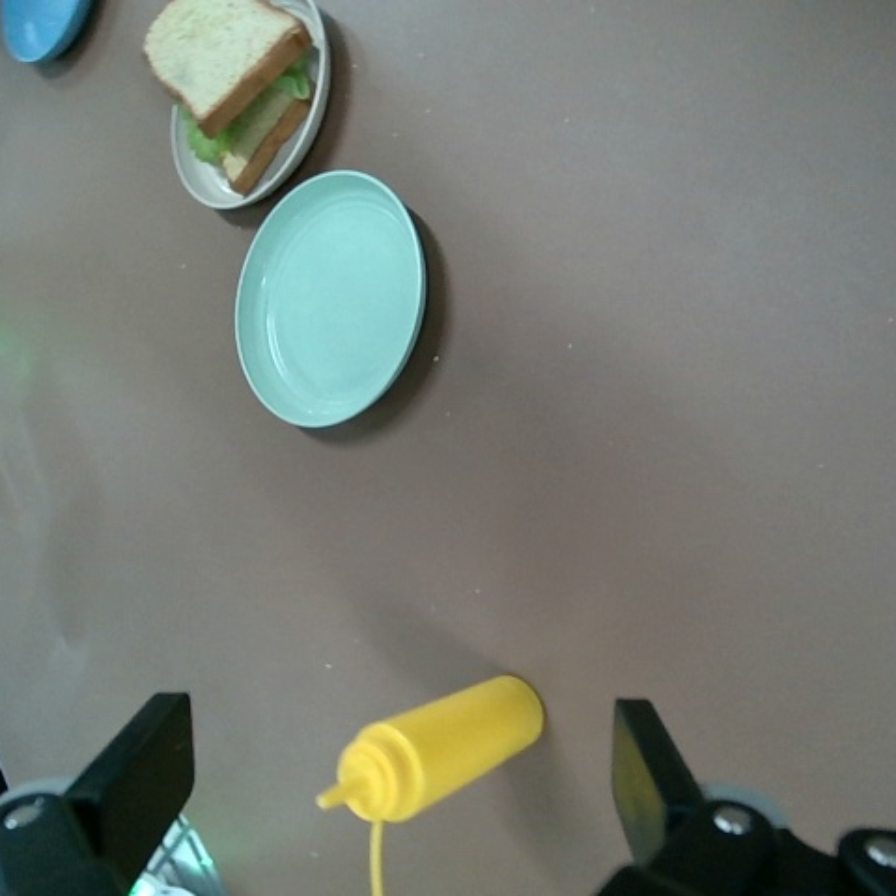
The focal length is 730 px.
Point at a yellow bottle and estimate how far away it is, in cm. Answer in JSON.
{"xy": [417, 756], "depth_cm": 35.8}
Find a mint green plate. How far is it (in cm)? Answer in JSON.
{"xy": [333, 279], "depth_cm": 58.1}
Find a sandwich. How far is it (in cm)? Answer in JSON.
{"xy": [230, 56], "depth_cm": 58.0}
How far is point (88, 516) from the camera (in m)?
0.781
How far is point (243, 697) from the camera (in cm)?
62.7
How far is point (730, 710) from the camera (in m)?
0.398
